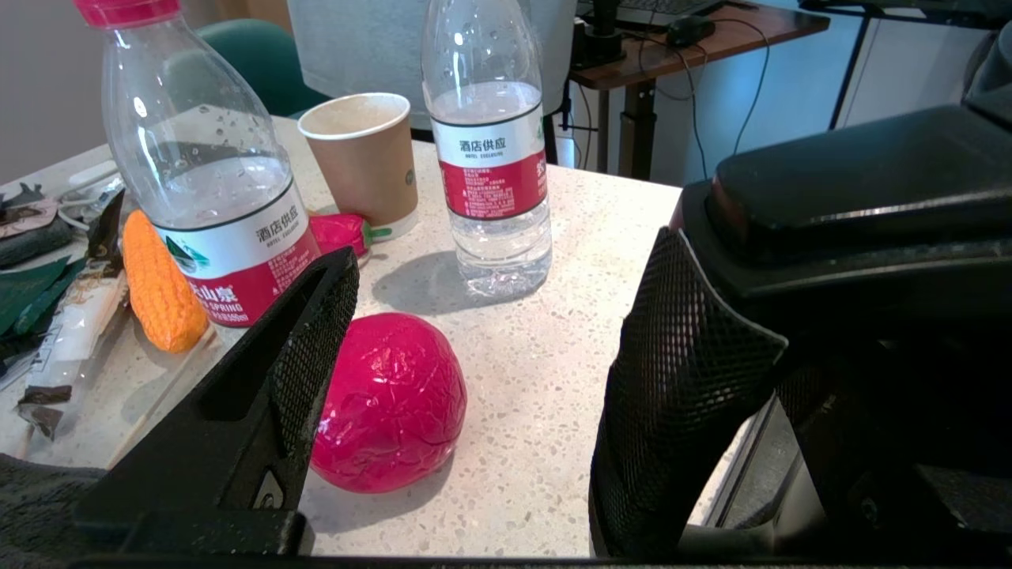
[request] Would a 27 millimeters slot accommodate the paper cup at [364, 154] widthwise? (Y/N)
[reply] N
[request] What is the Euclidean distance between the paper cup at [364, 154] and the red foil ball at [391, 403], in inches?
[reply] Around 8.3 inches.
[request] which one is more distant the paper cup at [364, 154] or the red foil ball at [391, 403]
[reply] I think the paper cup.
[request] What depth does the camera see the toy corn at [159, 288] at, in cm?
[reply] The depth is 32.0 centimeters.
